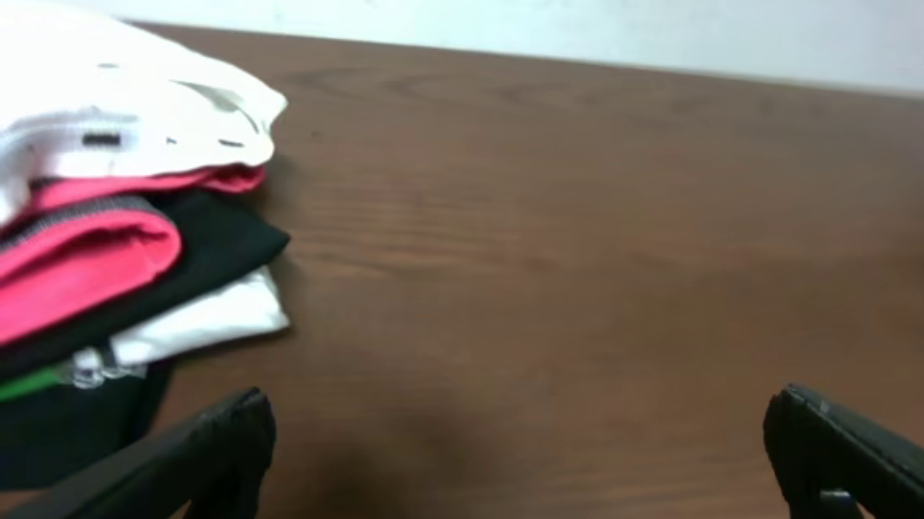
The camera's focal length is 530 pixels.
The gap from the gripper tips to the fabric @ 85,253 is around one hundred eighty-three millimetres.
